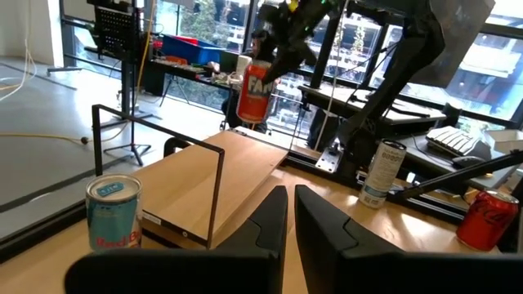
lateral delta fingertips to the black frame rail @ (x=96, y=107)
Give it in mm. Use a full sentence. The horizontal offset in the image from the tool tip to the black frame rail @ (x=96, y=107) is 235 millimetres left.
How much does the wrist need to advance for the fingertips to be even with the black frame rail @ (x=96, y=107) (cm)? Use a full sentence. The approach depth from the fingertips to the black frame rail @ (x=96, y=107) is about 25.2 centimetres.
